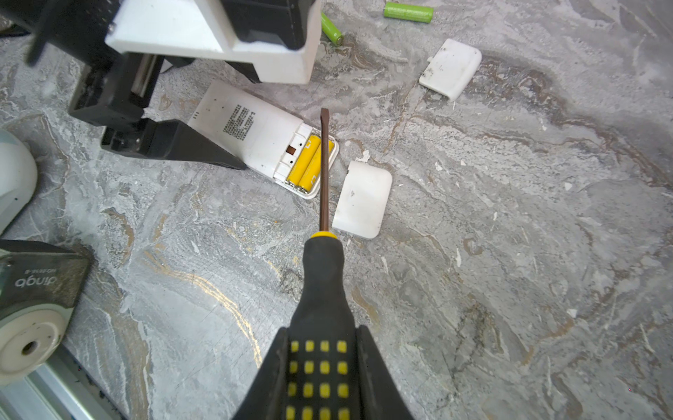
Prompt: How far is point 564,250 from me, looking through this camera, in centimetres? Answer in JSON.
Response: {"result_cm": 17.1}

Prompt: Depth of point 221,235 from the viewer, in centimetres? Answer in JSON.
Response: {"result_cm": 20.1}

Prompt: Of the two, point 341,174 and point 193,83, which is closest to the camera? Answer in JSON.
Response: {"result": "point 341,174"}

